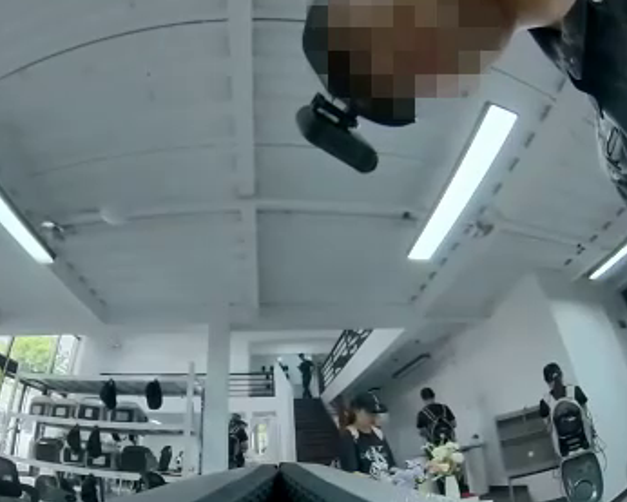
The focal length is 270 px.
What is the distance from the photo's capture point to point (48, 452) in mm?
1444

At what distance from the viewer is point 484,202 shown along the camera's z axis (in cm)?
233.5

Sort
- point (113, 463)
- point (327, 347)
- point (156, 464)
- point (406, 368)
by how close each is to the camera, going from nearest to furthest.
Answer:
point (113, 463)
point (156, 464)
point (406, 368)
point (327, 347)

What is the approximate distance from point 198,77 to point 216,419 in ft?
9.351

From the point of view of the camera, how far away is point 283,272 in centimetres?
284.1

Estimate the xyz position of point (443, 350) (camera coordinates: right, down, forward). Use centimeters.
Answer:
(245.4, 173.3, 470.1)

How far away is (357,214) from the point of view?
2.378 m

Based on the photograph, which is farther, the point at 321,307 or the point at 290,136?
the point at 321,307

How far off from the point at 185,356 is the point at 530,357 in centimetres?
685.9

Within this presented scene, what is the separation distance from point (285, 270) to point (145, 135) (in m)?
1.750

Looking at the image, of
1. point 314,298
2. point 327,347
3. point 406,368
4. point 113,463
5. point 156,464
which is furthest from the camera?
point 327,347

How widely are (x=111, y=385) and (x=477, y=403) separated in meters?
5.015

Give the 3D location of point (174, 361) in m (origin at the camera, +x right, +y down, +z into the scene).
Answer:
(-3.418, 2.601, 5.842)

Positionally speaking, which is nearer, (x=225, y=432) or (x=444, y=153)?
(x=444, y=153)

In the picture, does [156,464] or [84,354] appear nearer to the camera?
[156,464]

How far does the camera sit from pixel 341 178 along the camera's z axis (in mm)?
2094

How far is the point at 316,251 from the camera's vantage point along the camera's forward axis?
8.737 ft

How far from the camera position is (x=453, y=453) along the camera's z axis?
3.802 ft

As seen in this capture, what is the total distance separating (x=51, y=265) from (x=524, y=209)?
4527 mm

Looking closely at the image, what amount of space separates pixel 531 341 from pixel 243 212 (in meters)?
3.808

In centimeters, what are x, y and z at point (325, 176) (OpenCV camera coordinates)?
(8.9, -54.4, 207.0)

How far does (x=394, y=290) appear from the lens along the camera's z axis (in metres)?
3.302

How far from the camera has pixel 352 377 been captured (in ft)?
17.430
